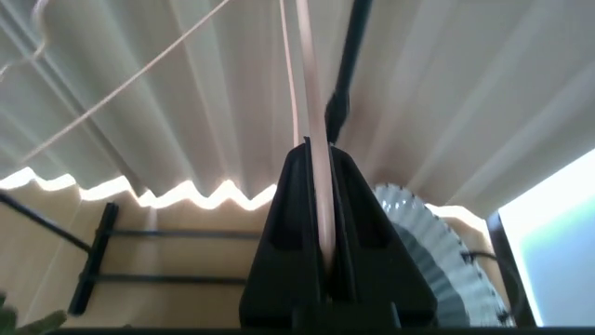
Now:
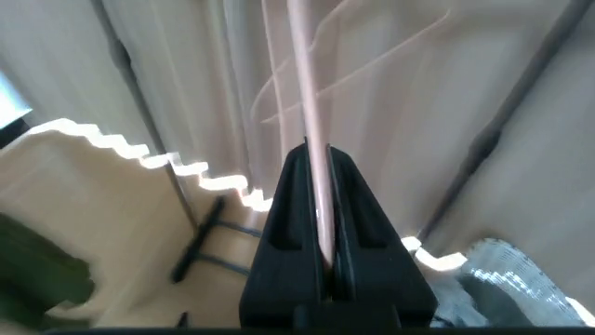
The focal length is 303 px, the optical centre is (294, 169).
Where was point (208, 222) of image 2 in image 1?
[102, 237]
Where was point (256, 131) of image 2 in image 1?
[119, 127]
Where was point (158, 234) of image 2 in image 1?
[42, 269]
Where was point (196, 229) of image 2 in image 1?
[89, 249]
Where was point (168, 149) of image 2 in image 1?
[21, 166]
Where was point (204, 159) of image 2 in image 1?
[75, 167]
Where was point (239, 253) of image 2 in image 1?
[146, 262]
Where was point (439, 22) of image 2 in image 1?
out of view
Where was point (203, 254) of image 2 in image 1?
[104, 274]
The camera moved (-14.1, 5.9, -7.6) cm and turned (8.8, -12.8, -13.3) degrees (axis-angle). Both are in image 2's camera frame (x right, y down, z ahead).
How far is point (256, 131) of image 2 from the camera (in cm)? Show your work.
Same point in image 1: (119, 127)
Lens distortion: small
Without the rotation = (119, 127) rotated by (-8.8, 12.8, 13.3) degrees = (209, 148)
Shift in x = 209 − 256 = -47 px
Pixels from centre = 209 − 294 = -85 px
Depth = (focal length × move right − pixels from centre × move ahead) / shift = (303 × (-14.1) − (-85) × (-7.6)) / (-47) = (-4272.3 − 646) / (-47) = -4918.3 / (-47) = 104.6 cm
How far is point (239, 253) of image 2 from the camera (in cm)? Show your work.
Same point in image 1: (146, 262)
Lens distortion: small
Without the rotation = (146, 262) rotated by (-8.8, 12.8, 13.3) degrees = (196, 276)
Shift in x = 196 − 239 = -43 px
Pixels from centre = 196 − 294 = -98 px
Depth = (focal length × move right − pixels from centre × move ahead) / shift = (303 × (-14.1) − (-98) × (-7.6)) / (-43) = (-4272.3 − 744.8) / (-43) = -5017.1 / (-43) = 116.7 cm
